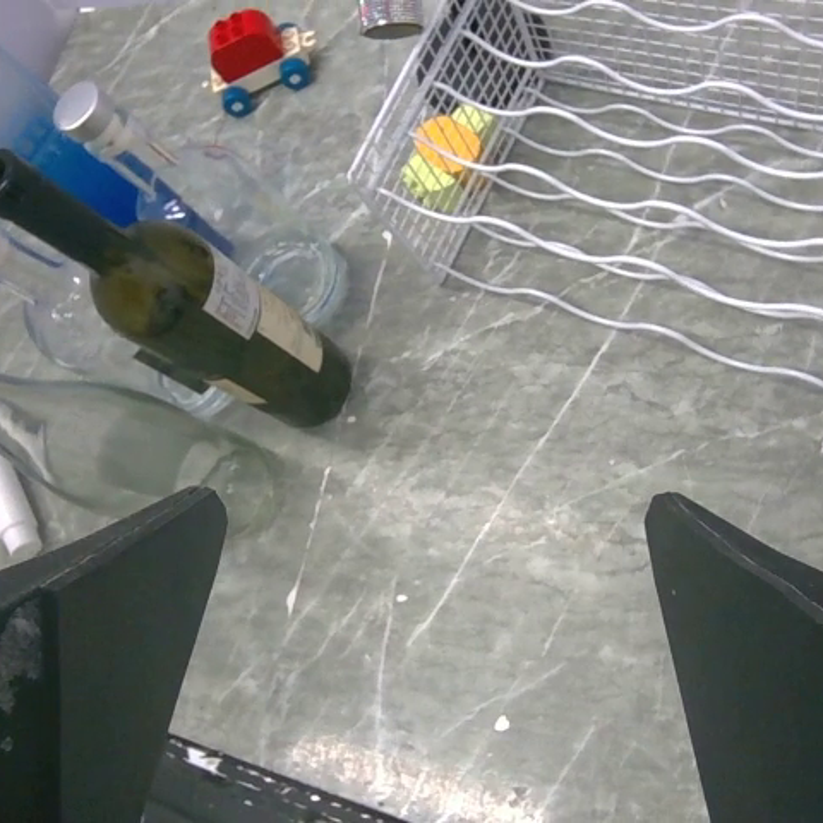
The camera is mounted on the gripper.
Q1. Relative to where the hand is now, is the silver cap at [83, 107] left or right?
A1. Left.

Q2. how far do the fingers have to go forward to get to the silver cap at [83, 107]
Give it in m.
A2. Roughly 0.315 m.

